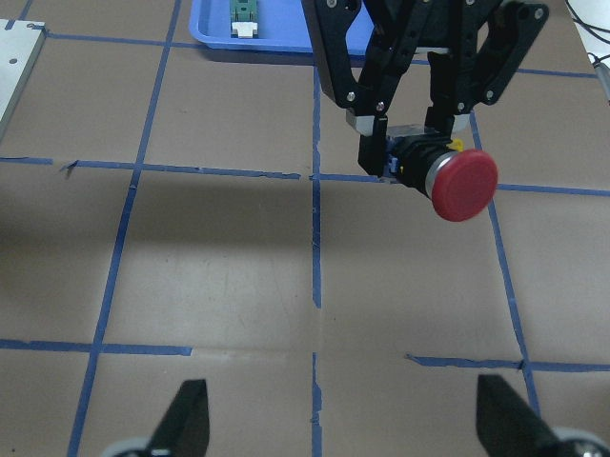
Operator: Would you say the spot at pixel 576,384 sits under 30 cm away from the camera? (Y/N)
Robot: N
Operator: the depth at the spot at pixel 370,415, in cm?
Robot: 46.1 cm
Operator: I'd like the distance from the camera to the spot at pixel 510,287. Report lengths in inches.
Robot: 21.5 in
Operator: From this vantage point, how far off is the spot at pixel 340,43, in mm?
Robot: 253 mm
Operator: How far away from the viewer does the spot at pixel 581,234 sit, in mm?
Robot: 593 mm
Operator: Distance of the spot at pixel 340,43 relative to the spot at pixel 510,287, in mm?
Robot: 414 mm
